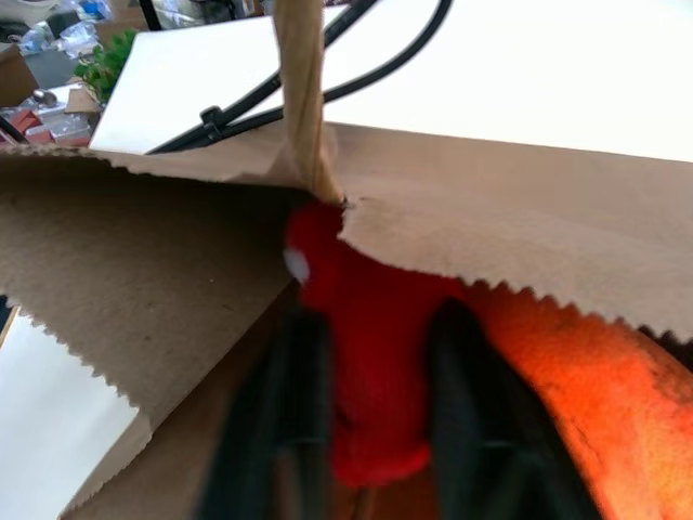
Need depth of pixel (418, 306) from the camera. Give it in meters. 0.083 meters.
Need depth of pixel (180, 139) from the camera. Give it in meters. 0.176 meters.
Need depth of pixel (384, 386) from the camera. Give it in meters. 0.078 meters.
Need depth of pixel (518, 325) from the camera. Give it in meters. 0.092 meters.
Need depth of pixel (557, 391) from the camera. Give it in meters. 0.088 meters.
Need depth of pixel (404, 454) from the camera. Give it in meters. 0.080 meters.
